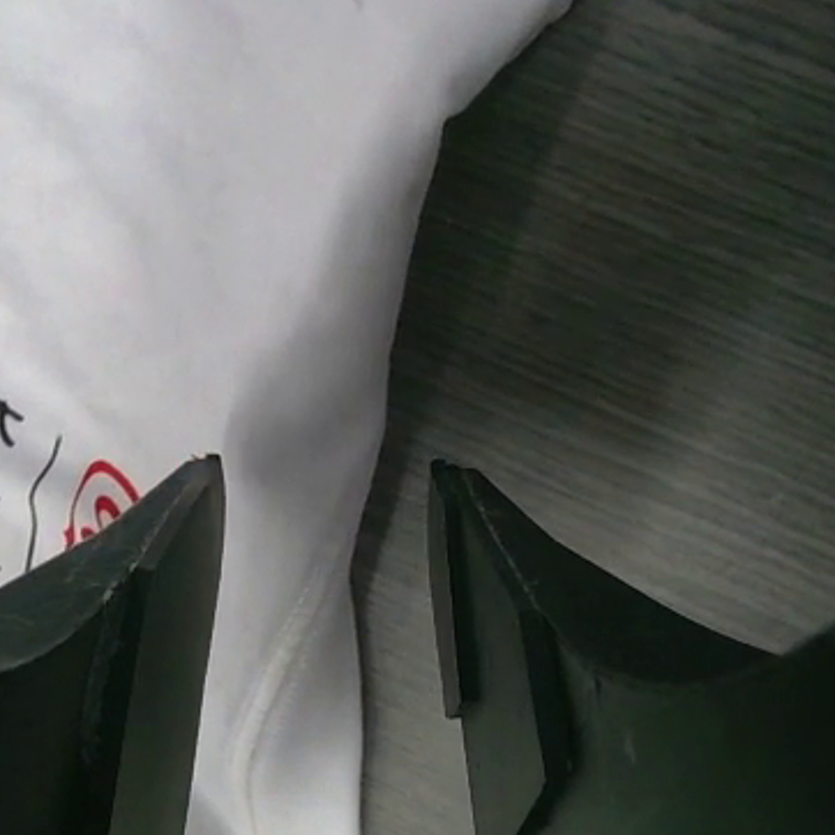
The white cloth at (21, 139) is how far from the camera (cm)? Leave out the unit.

17.7

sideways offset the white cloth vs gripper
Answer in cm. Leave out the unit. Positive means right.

-6.1

